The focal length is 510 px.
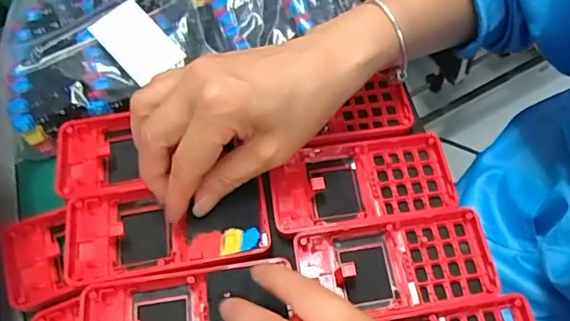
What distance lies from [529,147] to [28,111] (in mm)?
408

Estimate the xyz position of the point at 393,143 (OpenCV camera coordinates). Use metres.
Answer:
(0.079, -0.012, 0.362)

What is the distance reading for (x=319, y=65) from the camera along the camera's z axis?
12.14 inches

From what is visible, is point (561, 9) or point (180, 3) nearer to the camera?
point (561, 9)

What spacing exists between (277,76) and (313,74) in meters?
0.021

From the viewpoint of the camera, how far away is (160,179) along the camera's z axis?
331 millimetres

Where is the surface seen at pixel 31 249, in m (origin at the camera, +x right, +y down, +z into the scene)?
(-0.171, 0.062, 0.382)

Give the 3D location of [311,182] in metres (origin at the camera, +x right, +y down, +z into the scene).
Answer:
(0.019, 0.015, 0.338)

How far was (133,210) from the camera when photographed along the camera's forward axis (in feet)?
1.187

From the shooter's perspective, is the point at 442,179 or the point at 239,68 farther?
the point at 442,179

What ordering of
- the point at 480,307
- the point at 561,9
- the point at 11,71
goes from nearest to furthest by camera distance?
the point at 480,307 < the point at 561,9 < the point at 11,71

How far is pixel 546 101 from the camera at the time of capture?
1.574 feet

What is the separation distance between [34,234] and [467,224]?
0.298 m

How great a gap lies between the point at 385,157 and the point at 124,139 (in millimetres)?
190

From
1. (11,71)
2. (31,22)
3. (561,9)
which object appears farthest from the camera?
(31,22)

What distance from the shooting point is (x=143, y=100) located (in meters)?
0.324

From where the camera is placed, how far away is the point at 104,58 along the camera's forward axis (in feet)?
1.425

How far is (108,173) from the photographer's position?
382 mm

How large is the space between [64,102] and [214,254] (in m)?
0.174

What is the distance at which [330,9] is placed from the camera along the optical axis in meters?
0.432

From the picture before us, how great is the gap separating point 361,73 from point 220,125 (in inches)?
3.74

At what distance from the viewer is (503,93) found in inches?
52.17

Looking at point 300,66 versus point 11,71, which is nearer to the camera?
point 300,66
